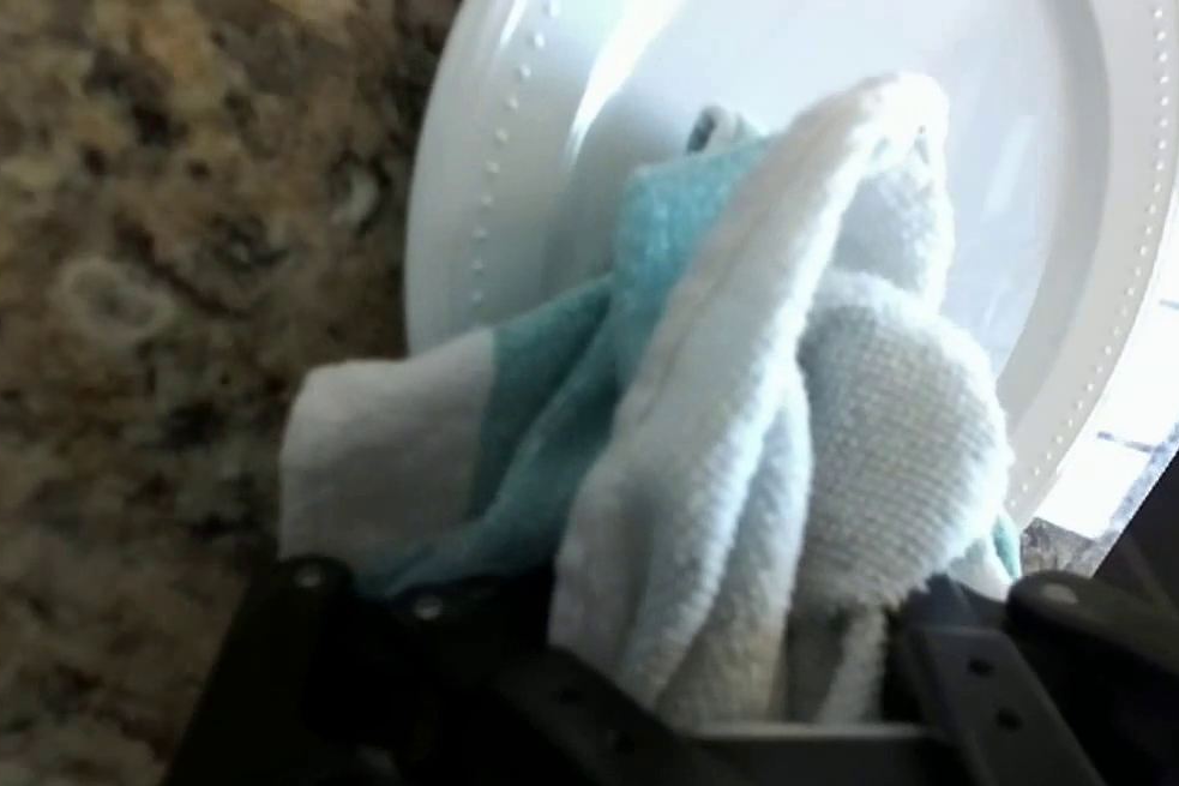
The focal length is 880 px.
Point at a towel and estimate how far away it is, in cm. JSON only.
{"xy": [711, 436], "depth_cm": 10.0}
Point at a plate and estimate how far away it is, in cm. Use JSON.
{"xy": [578, 79], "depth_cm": 13.8}
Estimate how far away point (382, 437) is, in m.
0.124
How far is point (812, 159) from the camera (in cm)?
10.8
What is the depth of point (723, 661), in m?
0.104
